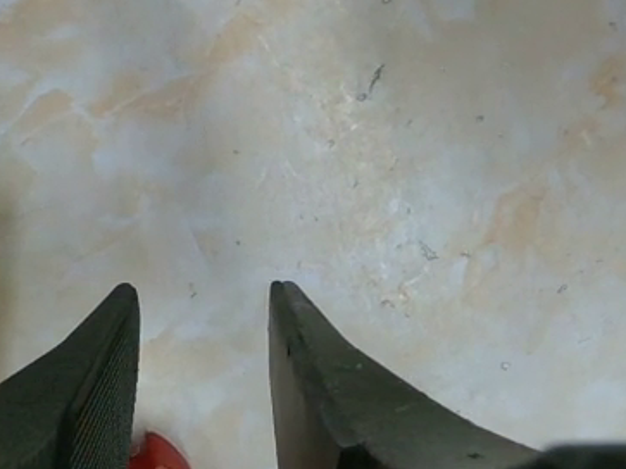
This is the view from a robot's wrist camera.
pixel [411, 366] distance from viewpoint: 22.8cm.
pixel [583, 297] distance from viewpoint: 24.3cm.
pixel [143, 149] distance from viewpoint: 18.7cm.
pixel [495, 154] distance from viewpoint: 22.1cm.
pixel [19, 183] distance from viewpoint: 17.8cm.
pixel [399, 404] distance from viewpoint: 8.9cm.
